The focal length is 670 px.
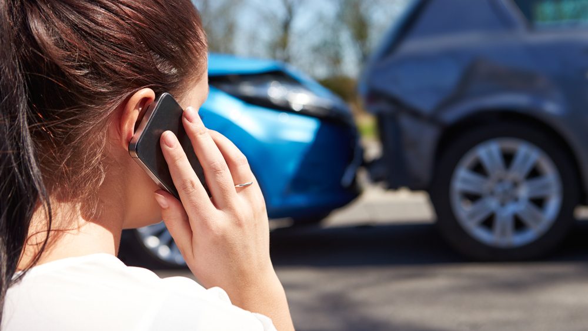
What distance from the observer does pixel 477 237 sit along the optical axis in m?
3.73

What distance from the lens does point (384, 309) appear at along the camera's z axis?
310 cm

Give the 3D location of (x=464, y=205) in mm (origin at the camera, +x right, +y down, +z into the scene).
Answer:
(961, 225, 3773)

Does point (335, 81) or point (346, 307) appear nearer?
point (346, 307)

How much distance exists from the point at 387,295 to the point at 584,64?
167 centimetres

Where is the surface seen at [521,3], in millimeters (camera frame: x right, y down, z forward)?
(1333, -949, 3922)

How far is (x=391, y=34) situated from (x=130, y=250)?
2.11 m

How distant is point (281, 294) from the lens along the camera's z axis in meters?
1.06

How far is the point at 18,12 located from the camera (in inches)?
33.4

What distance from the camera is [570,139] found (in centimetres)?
367

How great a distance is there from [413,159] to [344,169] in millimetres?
428

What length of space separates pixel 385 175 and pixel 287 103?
2.38 feet

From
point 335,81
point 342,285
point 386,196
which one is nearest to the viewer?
point 342,285

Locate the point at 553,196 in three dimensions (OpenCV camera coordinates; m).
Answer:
(1.43, 0.17, 3.70)

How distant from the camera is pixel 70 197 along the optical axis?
34.9 inches

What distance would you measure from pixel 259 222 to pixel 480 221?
2938mm

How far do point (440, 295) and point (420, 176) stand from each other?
80 cm

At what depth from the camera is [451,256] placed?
13.1 ft

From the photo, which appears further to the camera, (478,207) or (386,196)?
(386,196)

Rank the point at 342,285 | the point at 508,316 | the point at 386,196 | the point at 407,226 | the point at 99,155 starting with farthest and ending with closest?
the point at 386,196 > the point at 407,226 > the point at 342,285 > the point at 508,316 > the point at 99,155

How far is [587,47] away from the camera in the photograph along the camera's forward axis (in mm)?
3691

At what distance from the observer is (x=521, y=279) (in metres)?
3.45

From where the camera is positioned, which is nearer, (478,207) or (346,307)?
(346,307)
